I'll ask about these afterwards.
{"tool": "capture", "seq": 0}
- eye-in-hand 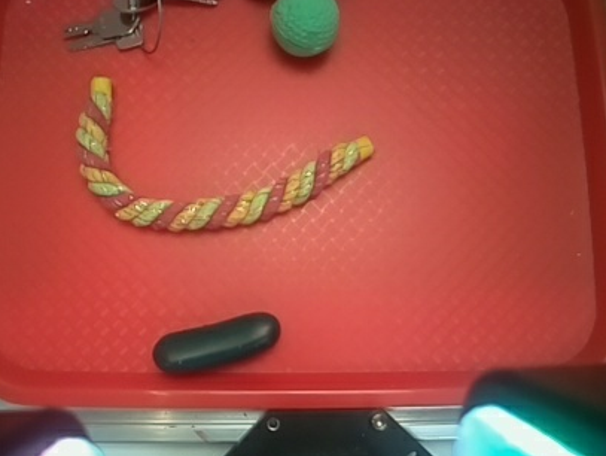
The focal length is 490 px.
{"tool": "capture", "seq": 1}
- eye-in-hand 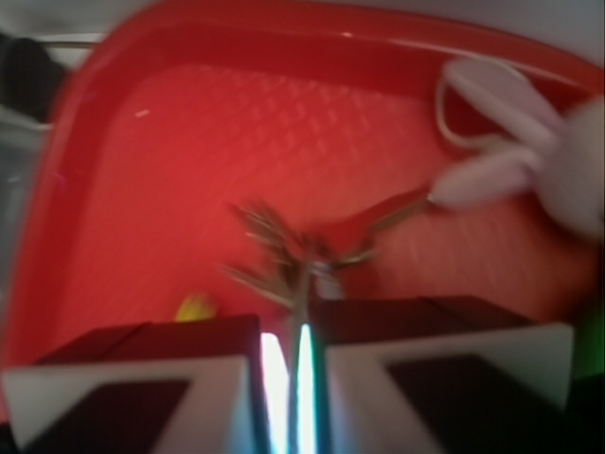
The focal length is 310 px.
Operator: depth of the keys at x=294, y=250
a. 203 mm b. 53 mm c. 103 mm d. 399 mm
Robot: c.
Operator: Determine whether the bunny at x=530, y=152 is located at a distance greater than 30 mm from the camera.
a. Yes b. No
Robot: a.
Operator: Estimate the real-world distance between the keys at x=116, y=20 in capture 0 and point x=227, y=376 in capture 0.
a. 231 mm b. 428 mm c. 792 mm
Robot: a.
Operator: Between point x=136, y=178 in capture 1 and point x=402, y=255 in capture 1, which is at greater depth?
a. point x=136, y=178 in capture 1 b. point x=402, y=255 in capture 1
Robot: a.
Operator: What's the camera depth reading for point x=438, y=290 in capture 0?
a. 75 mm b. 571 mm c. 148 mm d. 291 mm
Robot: d.
